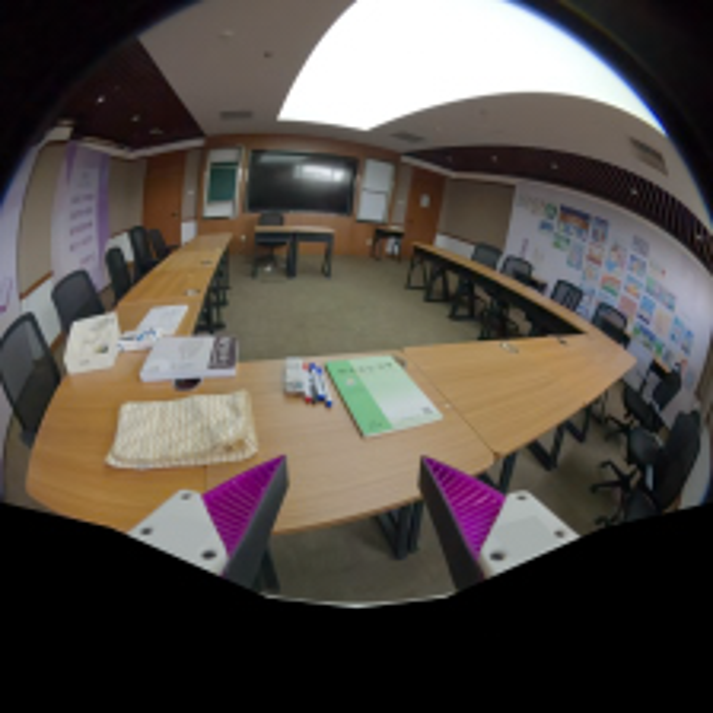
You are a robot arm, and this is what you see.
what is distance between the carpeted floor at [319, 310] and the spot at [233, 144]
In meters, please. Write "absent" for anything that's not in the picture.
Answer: 4.13 m
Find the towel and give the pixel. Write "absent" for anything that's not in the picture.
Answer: [183, 428]
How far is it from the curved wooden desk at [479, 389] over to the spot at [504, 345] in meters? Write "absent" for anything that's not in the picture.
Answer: 0.46 m
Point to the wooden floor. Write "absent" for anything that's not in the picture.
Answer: absent
